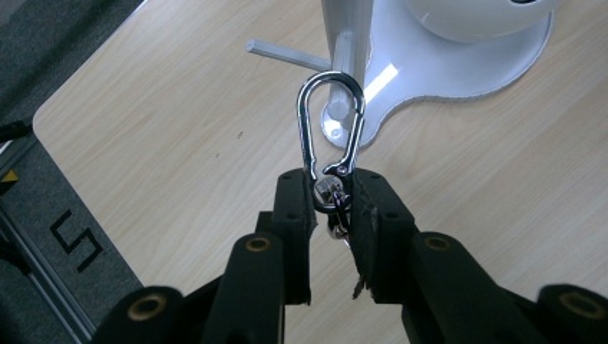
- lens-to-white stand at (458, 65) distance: 29.7 cm
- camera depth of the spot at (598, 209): 27.9 cm
